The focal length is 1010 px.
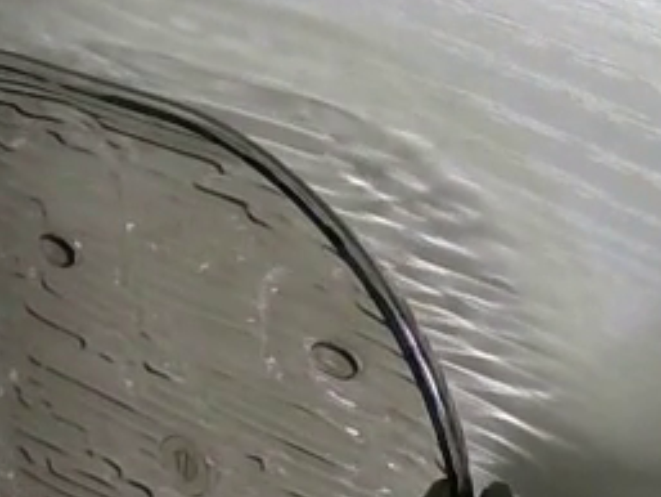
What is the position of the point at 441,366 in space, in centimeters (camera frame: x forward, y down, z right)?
(14.8, 1.7, 1.6)

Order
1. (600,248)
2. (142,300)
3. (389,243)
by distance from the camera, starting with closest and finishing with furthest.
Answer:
1. (600,248)
2. (389,243)
3. (142,300)

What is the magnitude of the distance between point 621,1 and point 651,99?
0.040 feet

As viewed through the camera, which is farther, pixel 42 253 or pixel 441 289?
pixel 42 253

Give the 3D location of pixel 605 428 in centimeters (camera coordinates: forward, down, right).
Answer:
(13.4, 2.5, 3.8)

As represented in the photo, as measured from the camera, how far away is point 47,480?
19.8 centimetres

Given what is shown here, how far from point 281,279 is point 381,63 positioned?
0.036m

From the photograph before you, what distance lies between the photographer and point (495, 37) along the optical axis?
132mm

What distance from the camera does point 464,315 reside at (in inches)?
5.68

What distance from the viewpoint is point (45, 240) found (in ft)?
0.605

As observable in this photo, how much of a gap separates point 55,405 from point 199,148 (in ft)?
0.199

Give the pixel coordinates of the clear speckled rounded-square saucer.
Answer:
(129, 382)

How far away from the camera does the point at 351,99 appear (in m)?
0.147

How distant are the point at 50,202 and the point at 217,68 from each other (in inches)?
1.63

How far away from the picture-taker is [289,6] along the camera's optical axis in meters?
0.150

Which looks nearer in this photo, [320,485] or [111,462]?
[320,485]

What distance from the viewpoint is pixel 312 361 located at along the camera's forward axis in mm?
158

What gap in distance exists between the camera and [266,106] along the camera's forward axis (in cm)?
15.7
